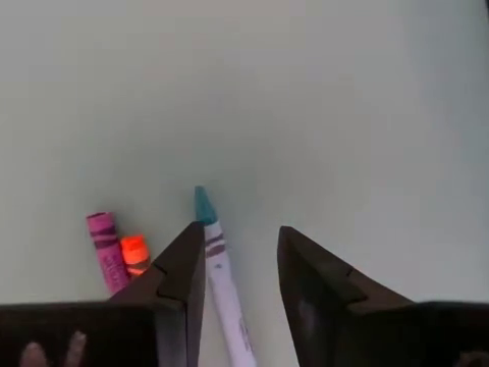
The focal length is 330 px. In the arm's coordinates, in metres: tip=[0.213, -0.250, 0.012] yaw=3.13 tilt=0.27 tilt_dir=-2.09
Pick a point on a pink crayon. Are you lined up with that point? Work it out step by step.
Pink crayon: pixel (104, 248)
Where the gripper would land: (243, 240)
Offset right in the image: about -0.043 m
Offset up in the image: about 0.002 m
Image right, in the arm's axes = (cos(yaw), sin(yaw)) = (cos(3.13), sin(3.13)) = (-1.000, 0.012)
Image up, in the arm's axes = (-sin(yaw), cos(yaw)) = (-0.012, -1.000)
Move = offset right * image right + offset up * image up = -0.043 * (-1.000, 0.012) + 0.002 * (-0.012, -1.000) = (0.043, -0.003) m
Target = tip + move = (0.213, -0.250) + (0.043, -0.003) = (0.256, -0.253) m
Length of the move = sqrt(0.043^2 + (-0.003)^2) = 0.043 m
Lined up (within 0.02 m)? 0.043 >= 0.02, so no
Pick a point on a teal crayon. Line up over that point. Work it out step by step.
Teal crayon: pixel (218, 261)
Where the gripper would land: (243, 240)
Offset right in the image: about -0.010 m
Offset up in the image: about -0.004 m
Image right, in the arm's axes = (cos(yaw), sin(yaw)) = (cos(3.13), sin(3.13)) = (-1.000, 0.012)
Image up, in the arm's axes = (-sin(yaw), cos(yaw)) = (-0.012, -1.000)
Move = offset right * image right + offset up * image up = -0.010 * (-1.000, 0.012) + (-0.004) * (-0.012, -1.000) = (0.010, 0.004) m
Target = tip + move = (0.213, -0.250) + (0.010, 0.004) = (0.223, -0.246) m
Length of the move = sqrt(0.010^2 + 0.004^2) = 0.011 m
Lined up before the move (within 0.02 m)? 0.011 < 0.02, so yes
